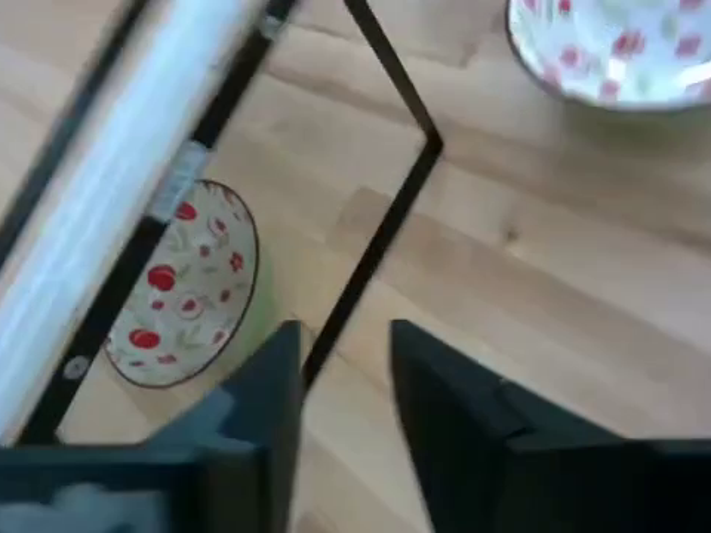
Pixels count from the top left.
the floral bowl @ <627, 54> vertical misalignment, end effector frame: Up 7.0 cm
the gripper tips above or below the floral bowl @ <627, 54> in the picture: Below
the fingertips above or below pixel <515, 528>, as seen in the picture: Above
